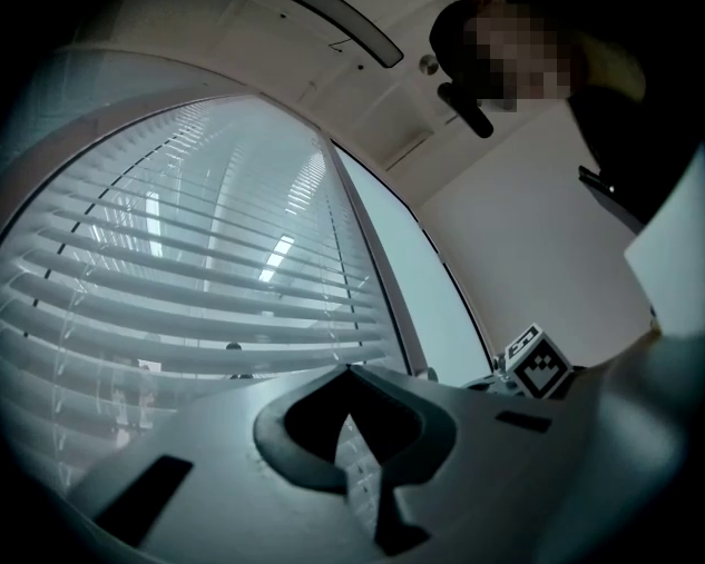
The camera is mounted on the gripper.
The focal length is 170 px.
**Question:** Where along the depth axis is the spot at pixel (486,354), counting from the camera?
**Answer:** Somewhere near 76.7 cm.

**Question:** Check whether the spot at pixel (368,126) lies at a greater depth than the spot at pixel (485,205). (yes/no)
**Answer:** yes

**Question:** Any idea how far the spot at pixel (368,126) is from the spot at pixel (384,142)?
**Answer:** Around 36.6 cm.

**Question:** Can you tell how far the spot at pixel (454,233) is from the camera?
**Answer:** I'd estimate 129.6 cm.

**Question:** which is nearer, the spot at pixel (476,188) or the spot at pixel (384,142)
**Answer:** The spot at pixel (476,188) is closer to the camera.

